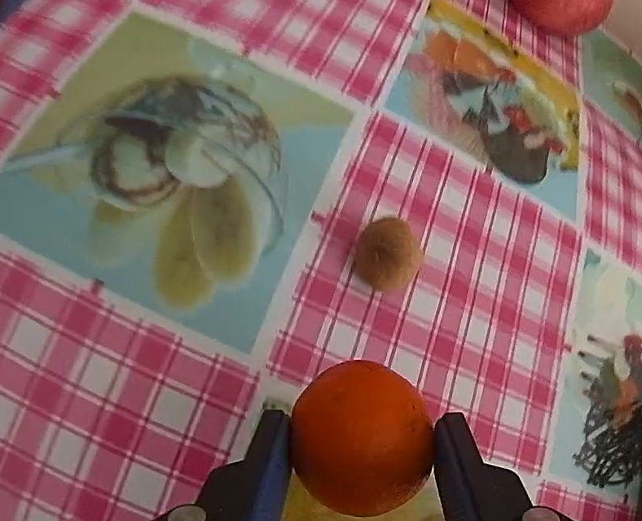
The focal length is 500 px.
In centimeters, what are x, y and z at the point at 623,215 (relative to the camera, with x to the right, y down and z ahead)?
(17.4, -2.9, 25.1)

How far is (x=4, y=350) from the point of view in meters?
0.134

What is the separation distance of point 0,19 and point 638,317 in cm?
35.2

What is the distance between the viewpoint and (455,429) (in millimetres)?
105

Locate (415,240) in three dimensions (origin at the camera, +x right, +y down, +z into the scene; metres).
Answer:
(0.033, -0.007, 0.175)

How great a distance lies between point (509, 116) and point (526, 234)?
6.9 cm

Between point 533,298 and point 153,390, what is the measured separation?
16.3cm

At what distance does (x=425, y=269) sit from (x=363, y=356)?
46mm

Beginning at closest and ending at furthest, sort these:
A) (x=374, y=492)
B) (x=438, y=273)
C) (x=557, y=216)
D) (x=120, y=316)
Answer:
(x=374, y=492)
(x=120, y=316)
(x=438, y=273)
(x=557, y=216)

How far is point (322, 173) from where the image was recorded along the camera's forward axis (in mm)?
196

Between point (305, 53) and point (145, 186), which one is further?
point (305, 53)

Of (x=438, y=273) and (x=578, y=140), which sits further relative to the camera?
(x=578, y=140)

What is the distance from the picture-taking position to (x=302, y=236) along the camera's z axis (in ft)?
0.604

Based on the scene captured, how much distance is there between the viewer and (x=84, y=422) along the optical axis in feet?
0.446

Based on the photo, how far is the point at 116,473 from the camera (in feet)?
0.437

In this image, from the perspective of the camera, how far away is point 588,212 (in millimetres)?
240

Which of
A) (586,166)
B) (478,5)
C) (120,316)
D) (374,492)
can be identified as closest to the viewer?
(374,492)

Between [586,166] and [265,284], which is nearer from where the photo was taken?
[265,284]

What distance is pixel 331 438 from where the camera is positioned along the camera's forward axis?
107 millimetres

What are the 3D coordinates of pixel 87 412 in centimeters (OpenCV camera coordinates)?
(-7.3, 4.5, 13.7)

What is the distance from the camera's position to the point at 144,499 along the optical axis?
133mm

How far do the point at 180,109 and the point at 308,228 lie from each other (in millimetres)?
70

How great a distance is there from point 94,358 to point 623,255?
25.9 cm
